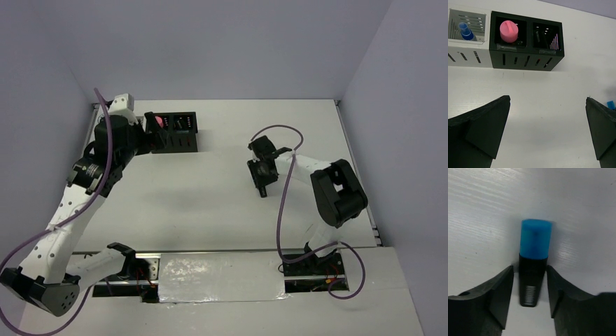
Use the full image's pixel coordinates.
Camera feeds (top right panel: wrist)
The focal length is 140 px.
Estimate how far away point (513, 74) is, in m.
0.451
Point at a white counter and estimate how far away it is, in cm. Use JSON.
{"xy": [556, 89], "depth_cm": 48.6}
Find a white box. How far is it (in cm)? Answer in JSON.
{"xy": [460, 56], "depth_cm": 34.1}
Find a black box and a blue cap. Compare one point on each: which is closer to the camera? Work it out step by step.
Black box: pixel (515, 61), depth ≈ 39.3 cm
Blue cap: pixel (465, 31), depth ≈ 29.6 cm
Comparison: 29.6 < 39.3
Answer: blue cap
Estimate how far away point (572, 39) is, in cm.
56.2
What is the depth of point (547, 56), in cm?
37.0
